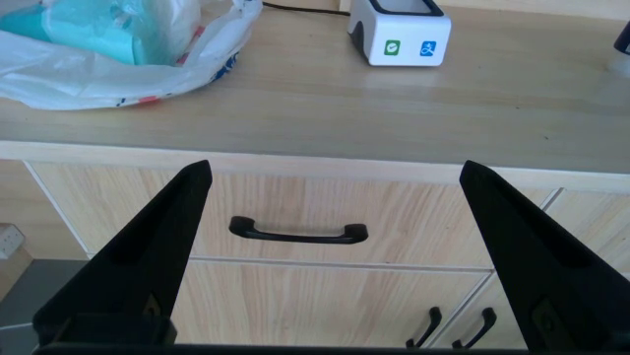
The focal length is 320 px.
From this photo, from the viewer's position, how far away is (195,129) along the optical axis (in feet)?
0.889

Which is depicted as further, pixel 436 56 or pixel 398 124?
pixel 436 56

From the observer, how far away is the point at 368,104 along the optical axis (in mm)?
317

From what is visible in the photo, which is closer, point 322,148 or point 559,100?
point 322,148

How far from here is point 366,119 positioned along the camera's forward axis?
0.974 feet

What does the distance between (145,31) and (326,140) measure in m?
0.188

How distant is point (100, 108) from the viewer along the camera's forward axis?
282 millimetres

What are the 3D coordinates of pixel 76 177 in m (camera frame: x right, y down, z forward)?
(-0.202, -0.007, 0.273)

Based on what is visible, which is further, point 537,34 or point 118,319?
point 537,34

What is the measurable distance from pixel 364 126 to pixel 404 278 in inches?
7.72

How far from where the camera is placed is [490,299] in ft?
1.362

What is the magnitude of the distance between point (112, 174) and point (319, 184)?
0.567 feet

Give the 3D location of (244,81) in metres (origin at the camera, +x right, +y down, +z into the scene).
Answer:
(-0.072, -0.108, 0.334)

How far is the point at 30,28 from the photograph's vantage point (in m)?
0.253

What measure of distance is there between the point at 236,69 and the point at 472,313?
43.8 cm

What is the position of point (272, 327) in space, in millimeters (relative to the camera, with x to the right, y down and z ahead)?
(-59, 203, 460)

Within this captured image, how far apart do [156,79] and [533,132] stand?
0.333 m

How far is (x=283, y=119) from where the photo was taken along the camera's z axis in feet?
0.947

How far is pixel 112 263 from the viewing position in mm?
76

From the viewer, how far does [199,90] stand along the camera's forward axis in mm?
315

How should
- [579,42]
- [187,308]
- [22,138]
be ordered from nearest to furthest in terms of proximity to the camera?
[22,138] → [187,308] → [579,42]

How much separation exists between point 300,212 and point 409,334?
0.989 feet

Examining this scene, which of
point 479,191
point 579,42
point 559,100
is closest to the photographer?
point 479,191
